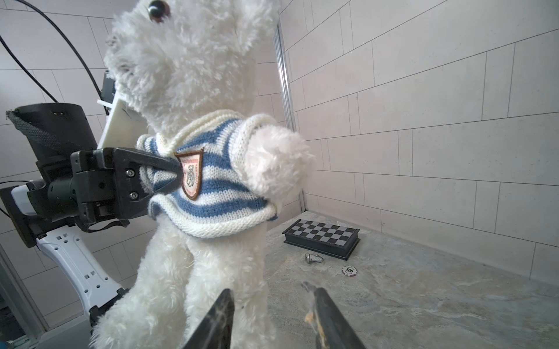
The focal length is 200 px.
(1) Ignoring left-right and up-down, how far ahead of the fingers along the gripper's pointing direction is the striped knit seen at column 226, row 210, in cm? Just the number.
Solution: 5.7
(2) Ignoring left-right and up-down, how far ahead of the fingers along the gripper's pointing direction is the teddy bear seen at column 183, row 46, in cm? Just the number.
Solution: 10.2
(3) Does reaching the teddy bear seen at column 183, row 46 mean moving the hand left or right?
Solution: left
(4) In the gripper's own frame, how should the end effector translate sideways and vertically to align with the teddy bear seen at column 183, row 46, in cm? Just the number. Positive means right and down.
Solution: [-5.8, -10.9]
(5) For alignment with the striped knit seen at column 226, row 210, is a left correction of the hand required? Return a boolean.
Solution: True
